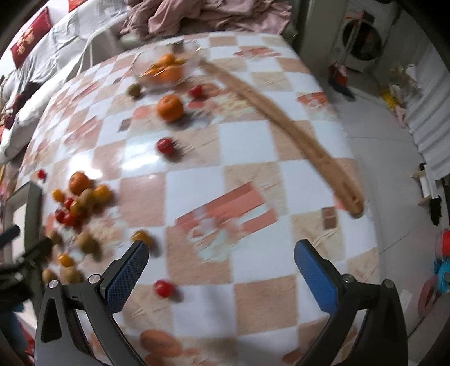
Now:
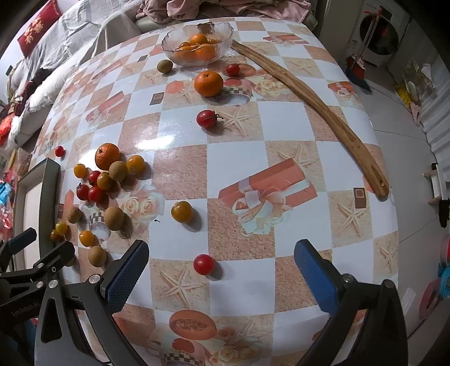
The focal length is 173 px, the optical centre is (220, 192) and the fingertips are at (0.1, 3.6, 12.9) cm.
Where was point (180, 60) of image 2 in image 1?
[148, 84]
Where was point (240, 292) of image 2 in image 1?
[201, 315]
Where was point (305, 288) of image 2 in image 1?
[267, 313]
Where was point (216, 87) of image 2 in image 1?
[176, 112]
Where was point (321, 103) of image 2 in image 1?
[285, 120]
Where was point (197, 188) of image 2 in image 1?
[156, 216]
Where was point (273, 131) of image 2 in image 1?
[232, 155]
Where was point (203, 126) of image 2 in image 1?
[163, 154]
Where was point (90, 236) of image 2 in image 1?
[68, 258]
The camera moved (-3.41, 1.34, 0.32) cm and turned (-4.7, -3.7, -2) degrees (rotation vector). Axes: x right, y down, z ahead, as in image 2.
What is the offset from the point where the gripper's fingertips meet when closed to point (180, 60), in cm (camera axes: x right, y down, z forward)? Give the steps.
Same point in image 1: (148, 84)
Lens distortion: too large to triangulate
Depth ≈ 20.9 cm
Right of the camera ≈ -6.4 cm
Down from the camera ≈ -20.6 cm
Offset = (right, down, depth) - fingertips = (-6.4, -20.6, 20.9) - (0.1, 3.6, 12.9) = (-6.5, -24.2, 8.0) cm
Between the fingers? no
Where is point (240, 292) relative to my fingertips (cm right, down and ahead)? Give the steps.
Same point in image 1: (201, 315)
Lens distortion: too large to triangulate
Depth ≈ 15.1 cm
Right of the camera ≈ 2.0 cm
Down from the camera ≈ 10.0 cm
Offset = (right, down, depth) - fingertips = (2.0, 10.0, 15.1) - (0.1, 3.6, 12.9) = (1.9, 6.4, 2.2) cm
Between the fingers? no
